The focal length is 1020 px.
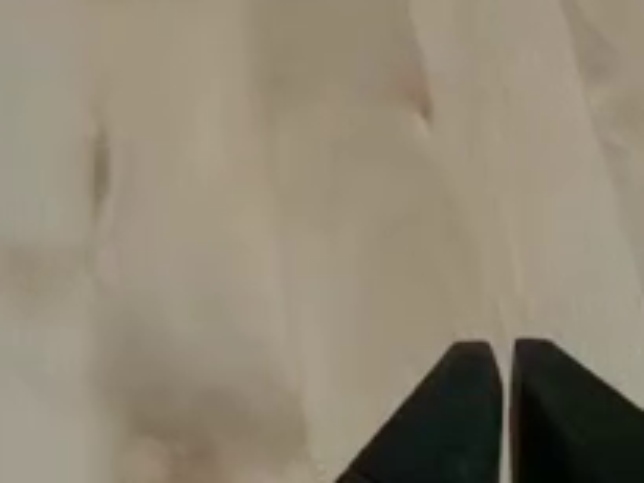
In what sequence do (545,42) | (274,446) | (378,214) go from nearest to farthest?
(274,446)
(378,214)
(545,42)

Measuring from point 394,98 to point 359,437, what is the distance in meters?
0.10

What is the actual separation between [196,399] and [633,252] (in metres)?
0.13

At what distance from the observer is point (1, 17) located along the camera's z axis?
0.952 feet

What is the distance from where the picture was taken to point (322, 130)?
0.29m

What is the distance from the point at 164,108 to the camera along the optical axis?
0.932 feet

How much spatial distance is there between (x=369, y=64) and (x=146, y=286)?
0.10m

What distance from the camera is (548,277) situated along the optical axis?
0.907 feet

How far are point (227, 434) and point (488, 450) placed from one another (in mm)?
174

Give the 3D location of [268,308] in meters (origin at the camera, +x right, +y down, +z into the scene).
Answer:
(-0.013, 0.017, 0.262)

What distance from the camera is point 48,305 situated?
0.25 metres

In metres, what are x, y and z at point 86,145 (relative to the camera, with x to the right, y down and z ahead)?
(-0.062, -0.026, 0.276)

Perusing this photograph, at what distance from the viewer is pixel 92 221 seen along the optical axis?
0.27m

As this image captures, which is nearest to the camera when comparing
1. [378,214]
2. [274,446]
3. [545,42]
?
[274,446]

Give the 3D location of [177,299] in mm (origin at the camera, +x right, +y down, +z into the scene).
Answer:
(-36, 14, 260)

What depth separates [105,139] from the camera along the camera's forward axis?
27.8 centimetres

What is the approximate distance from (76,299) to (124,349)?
1.8 cm

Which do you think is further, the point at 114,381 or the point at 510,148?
the point at 510,148

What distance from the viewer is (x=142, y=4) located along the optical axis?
299mm

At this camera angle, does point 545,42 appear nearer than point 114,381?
No

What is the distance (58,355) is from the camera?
0.25 metres

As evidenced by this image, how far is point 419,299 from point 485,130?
59 mm

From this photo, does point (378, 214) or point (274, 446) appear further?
point (378, 214)
